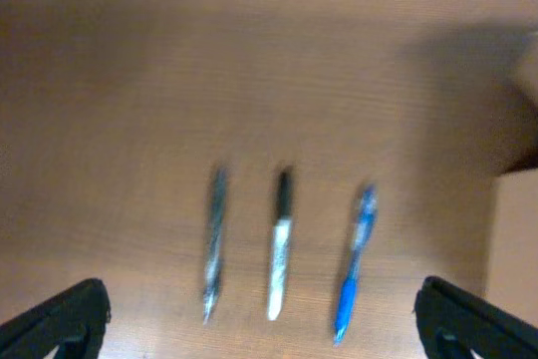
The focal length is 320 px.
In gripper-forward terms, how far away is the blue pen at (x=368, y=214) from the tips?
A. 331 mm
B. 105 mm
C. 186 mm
C. 186 mm

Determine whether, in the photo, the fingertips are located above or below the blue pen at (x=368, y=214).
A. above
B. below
B. below

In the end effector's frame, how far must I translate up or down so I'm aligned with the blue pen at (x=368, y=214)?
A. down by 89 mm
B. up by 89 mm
A. down by 89 mm

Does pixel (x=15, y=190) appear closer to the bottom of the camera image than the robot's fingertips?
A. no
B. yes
A. no

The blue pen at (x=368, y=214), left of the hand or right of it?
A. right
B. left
A. right

